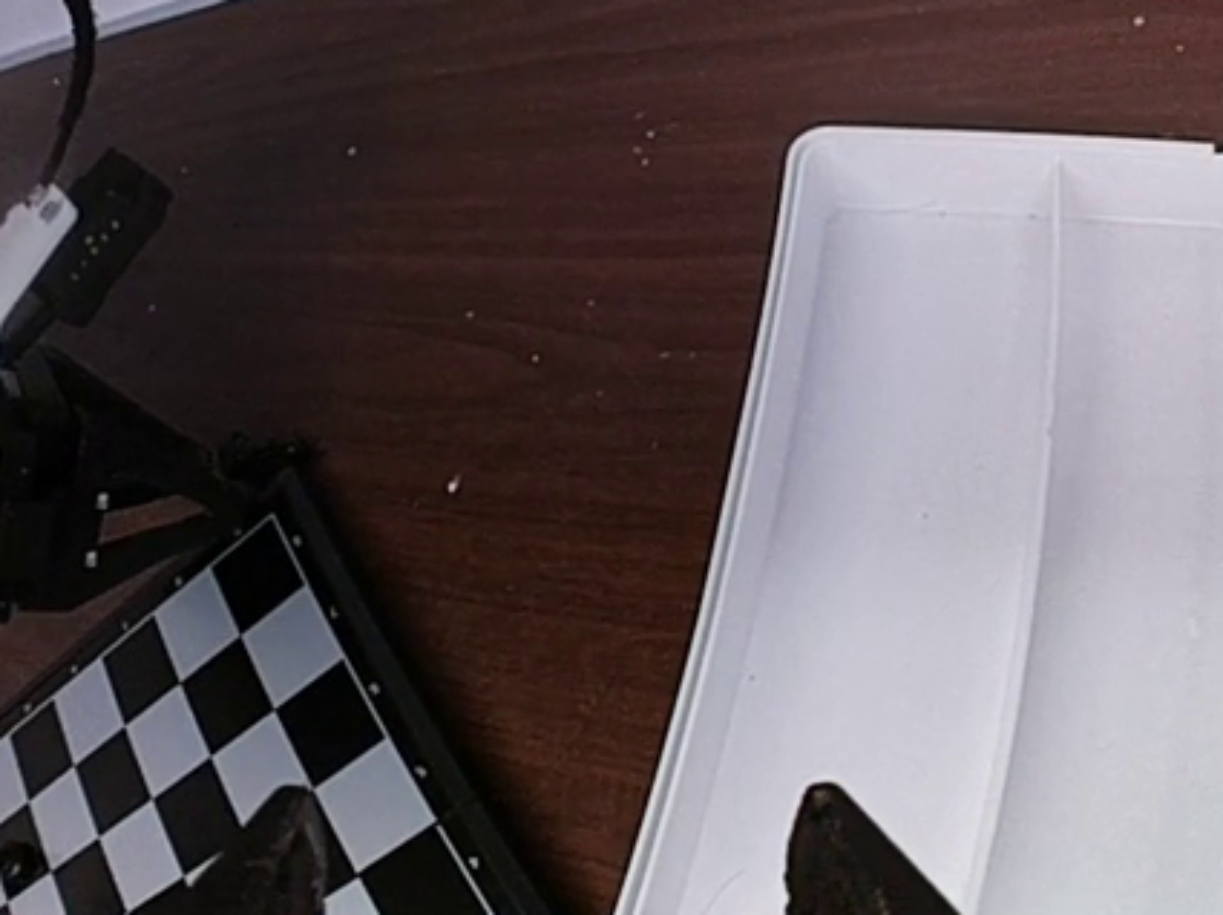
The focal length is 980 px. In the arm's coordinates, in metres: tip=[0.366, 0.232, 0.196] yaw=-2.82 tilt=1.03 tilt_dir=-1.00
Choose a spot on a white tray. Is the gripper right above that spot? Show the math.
White tray: pixel (1048, 556)
Going straight down, the gripper lands at: (813, 843)
Gap right in the image ≈ 0.076 m
Gap up in the image ≈ 0.070 m
Image right, in the arm's axes = (cos(yaw), sin(yaw)) = (cos(-2.82), sin(-2.82)) = (-0.949, -0.316)
Image up, in the arm's axes = (-sin(yaw), cos(yaw)) = (0.316, -0.949)
Move = gap right × image right + gap up × image up = 0.076 × (-0.949, -0.316) + 0.070 × (0.316, -0.949) = (-0.050, -0.090) m
Goal = tip + move = (0.366, 0.232) + (-0.050, -0.090) = (0.316, 0.142) m
Length of the move = √((-0.050)² + (-0.090)²) = 0.103 m
Lined up (within 0.02 m)? 0.103 ≥ 0.02, so no
